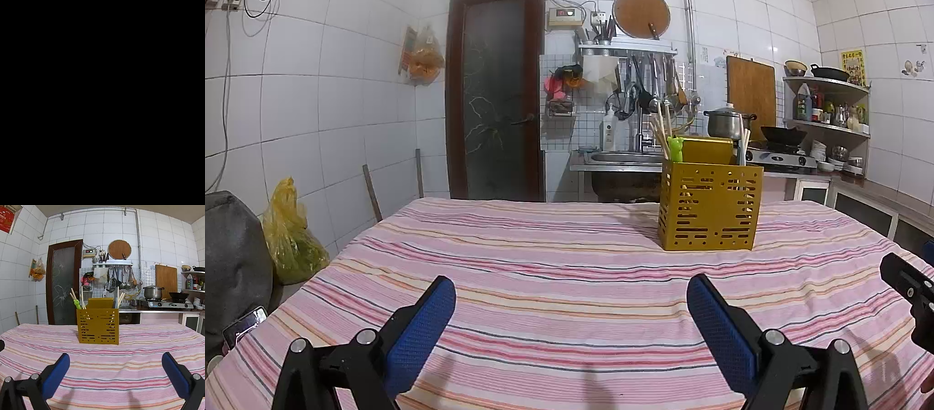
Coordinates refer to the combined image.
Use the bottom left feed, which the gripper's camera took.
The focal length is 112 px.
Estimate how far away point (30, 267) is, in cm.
132.6
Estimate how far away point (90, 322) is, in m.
0.392
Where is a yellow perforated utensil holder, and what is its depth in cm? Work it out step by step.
Position in the image: (98, 325)
Edge pixels: (77, 326), (118, 326)
Size in the image = 118 - 77 = 41 px
True size ≈ 15.2 cm
Distance from the camera = focal length × true size / size in the image = 112 × 15.2 / 41 = 41.5 cm
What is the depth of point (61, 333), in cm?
48.3
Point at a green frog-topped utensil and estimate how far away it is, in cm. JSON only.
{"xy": [77, 304], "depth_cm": 37.4}
